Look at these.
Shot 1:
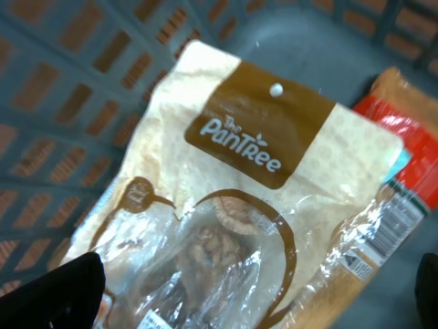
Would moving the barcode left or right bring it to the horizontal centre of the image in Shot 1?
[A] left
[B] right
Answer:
[A]
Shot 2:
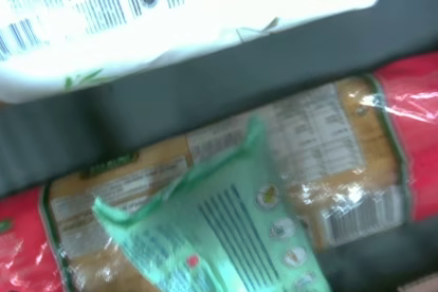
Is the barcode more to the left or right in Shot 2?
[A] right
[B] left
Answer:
[A]
